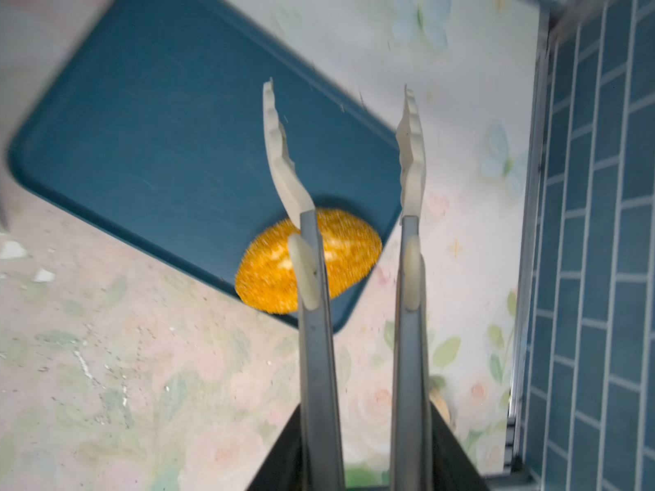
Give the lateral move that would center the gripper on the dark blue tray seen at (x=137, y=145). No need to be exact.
24 cm left
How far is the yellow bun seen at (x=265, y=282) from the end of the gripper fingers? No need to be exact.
roughly 22 cm
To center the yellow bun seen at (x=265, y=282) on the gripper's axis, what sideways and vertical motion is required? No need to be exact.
10 cm left and 7 cm down
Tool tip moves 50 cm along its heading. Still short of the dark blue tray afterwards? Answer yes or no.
no
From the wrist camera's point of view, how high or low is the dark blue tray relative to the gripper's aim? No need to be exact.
5 cm up
